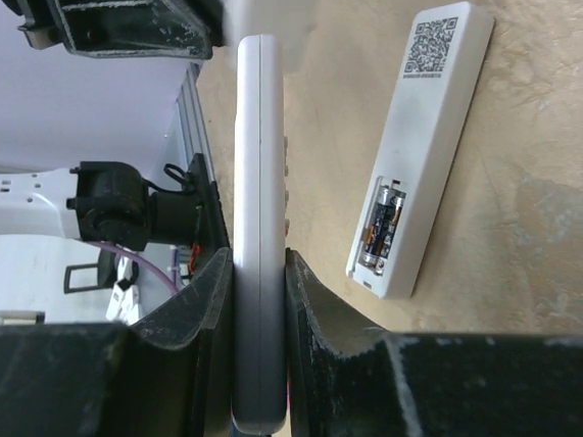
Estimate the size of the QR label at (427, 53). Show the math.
True size ~ 2.8 cm
Opposite edges: (421, 76), (438, 19)
Size in pixels = sqrt((438 - 421)**2 + (76 - 19)**2) = 59 px
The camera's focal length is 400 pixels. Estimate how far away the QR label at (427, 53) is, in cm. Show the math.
Distance from the camera = focal length * true size / size in pixels = 400 * 2.8 / 59 = 19.0 cm
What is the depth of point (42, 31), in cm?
20.0
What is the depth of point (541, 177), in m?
0.16
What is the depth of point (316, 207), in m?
0.30
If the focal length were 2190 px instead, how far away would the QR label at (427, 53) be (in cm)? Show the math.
Distance from the camera = focal length * true size / size in pixels = 2190 * 2.8 / 59 = 103.9 cm
